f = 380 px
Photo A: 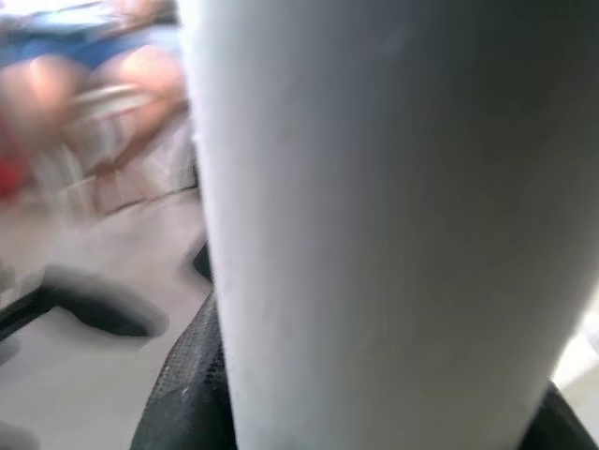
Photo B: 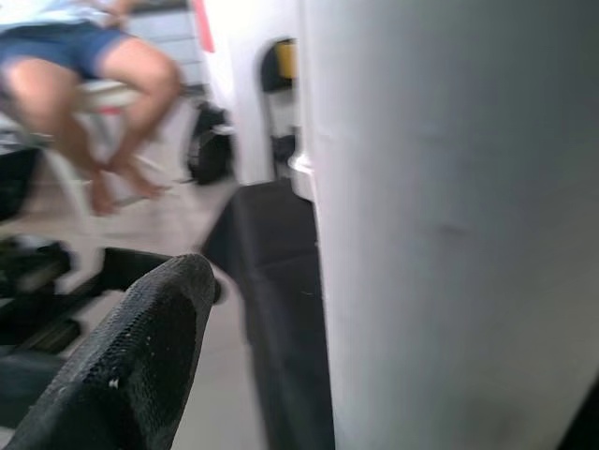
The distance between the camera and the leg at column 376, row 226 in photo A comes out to 4.5 cm.
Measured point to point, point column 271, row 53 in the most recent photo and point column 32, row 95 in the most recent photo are 55.6 cm apart.
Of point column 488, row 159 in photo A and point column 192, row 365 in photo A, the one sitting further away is point column 192, row 365 in photo A.
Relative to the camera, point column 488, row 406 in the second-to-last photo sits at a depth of 5.9 cm.
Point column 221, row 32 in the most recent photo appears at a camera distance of 92.8 cm.
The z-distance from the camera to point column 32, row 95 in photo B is 87.7 cm.
